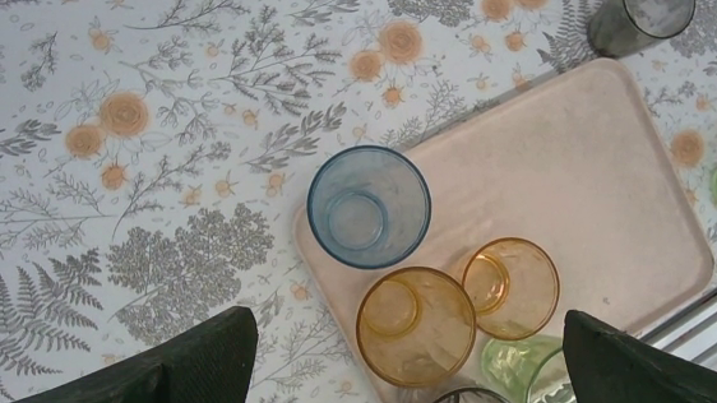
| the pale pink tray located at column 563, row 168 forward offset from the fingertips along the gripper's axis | 315 mm |
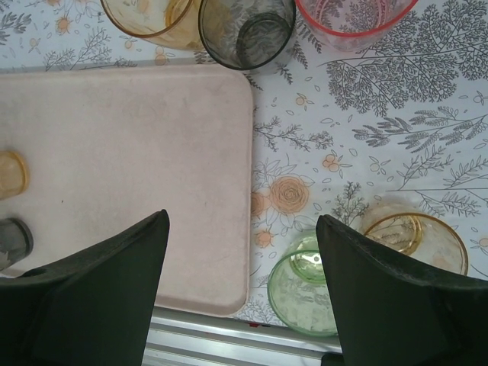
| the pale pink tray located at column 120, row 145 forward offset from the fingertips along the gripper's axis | 172 mm |
